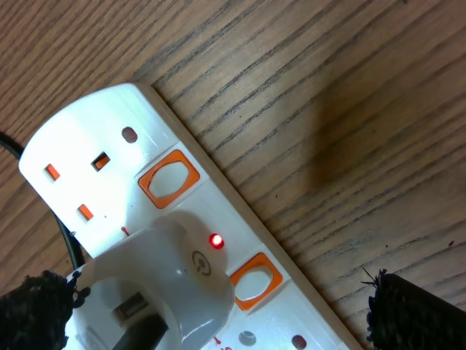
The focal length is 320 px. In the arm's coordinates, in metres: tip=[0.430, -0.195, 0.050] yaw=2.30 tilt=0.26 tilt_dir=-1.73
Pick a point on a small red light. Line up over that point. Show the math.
Small red light: pixel (216, 241)
Going straight down, the gripper lands at: (239, 241)
Offset right in the picture: about -0.010 m
Offset up in the picture: about 0.001 m
Picture right, in the arm's axes = (cos(yaw), sin(yaw)) = (cos(2.30), sin(2.30)) = (-0.666, 0.746)
Picture up, in the arm's axes = (-sin(yaw), cos(yaw)) = (-0.746, -0.666)
Move = offset right * picture right + offset up * picture up = -0.010 * (-0.666, 0.746) + 0.001 * (-0.746, -0.666) = (0.006, -0.008) m
New position = tip + move = (0.430, -0.195) + (0.006, -0.008) = (0.436, -0.203) m
Distance to move = sqrt(0.006^2 + (-0.008)^2) = 0.010 m
Already lined up (within 0.02 m)? 0.010 < 0.02, so yes
